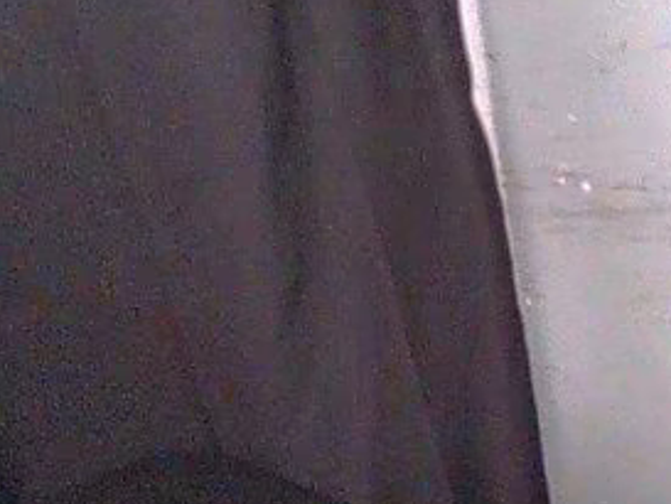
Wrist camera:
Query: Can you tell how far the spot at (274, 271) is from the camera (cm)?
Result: 90.8
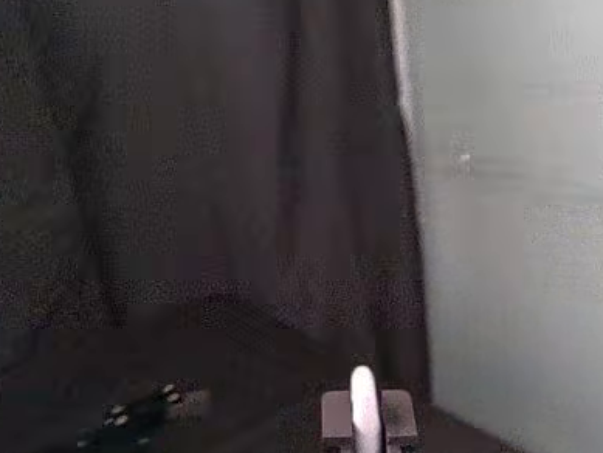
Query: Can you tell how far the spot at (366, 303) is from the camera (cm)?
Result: 103.7
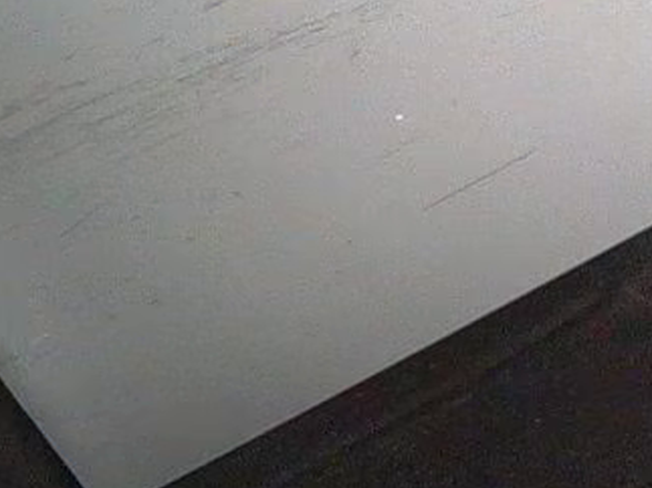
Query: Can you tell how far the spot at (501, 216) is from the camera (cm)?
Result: 77.6
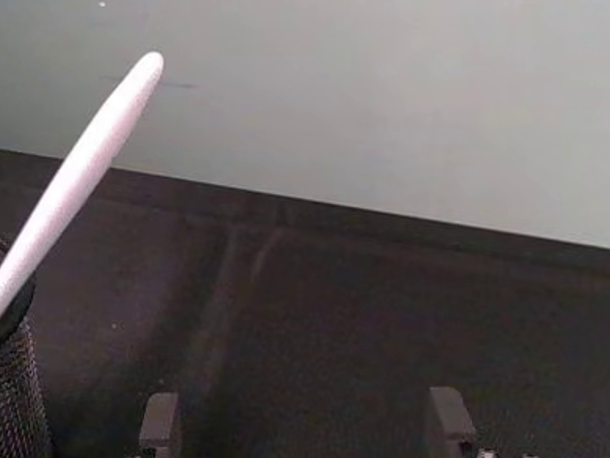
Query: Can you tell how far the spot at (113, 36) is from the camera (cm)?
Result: 72.4
